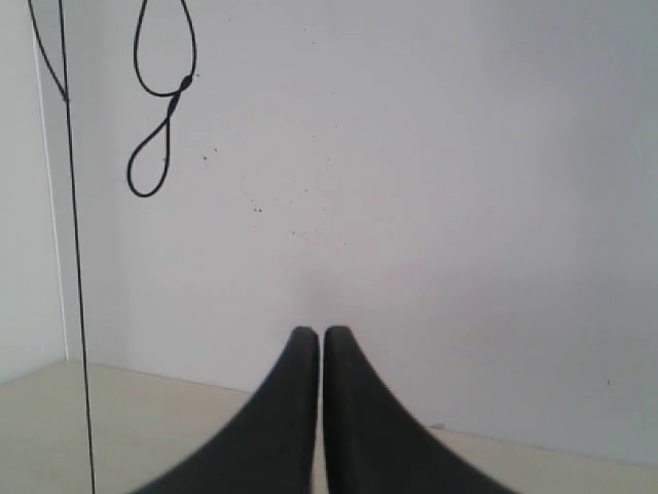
Input: camera to the surface at 52,235 distance pls
In m, please.
Output: Approx. 0.987 m.
Input: camera to the surface at 259,44 distance pls
In m, please.
Output: Approx. 0.745 m.
Input: camera to the surface at 161,191 distance pls
In m, please.
Output: Approx. 0.867 m.
